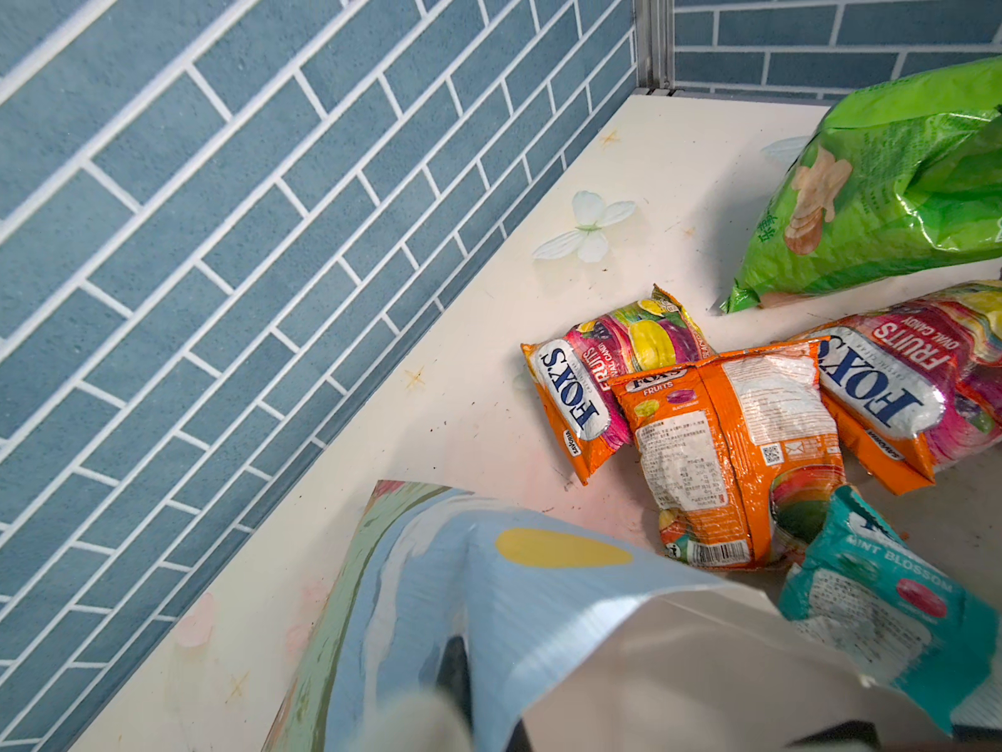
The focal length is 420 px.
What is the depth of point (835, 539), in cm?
22.5
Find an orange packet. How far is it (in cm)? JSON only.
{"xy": [732, 424], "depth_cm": 27.2}
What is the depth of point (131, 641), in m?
0.467
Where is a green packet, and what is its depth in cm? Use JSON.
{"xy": [937, 170], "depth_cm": 23.4}
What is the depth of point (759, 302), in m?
0.347
